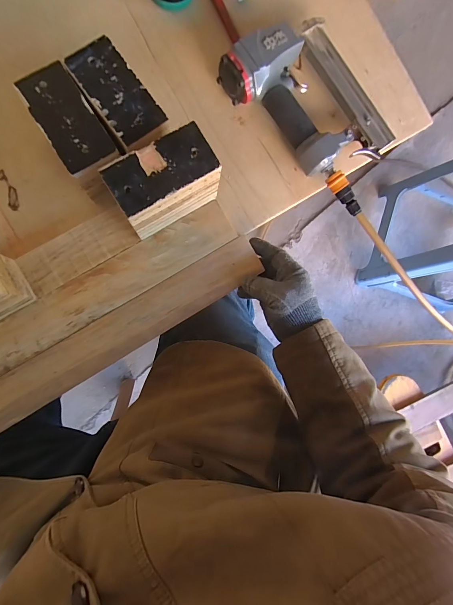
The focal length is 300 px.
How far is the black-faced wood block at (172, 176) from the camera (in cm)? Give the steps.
Endpoints: (118, 205), (214, 152)
Actual span: about 13.3 cm
Apparent span = sqrt((214 - 118)^2 + (205 - 152)^2) = 110 px
Depth = focal length * actual span / apparent span = 300 * 13.3 / 110 = 36.3 cm
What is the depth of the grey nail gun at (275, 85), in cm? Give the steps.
Endpoints: (239, 39), (330, 174)
Actual span: about 23.2 cm
Apparent span = sqrt((330 - 239)^2 + (174 - 39)^2) = 163 px
Depth = focal length * actual span / apparent span = 300 * 23.2 / 163 = 42.7 cm
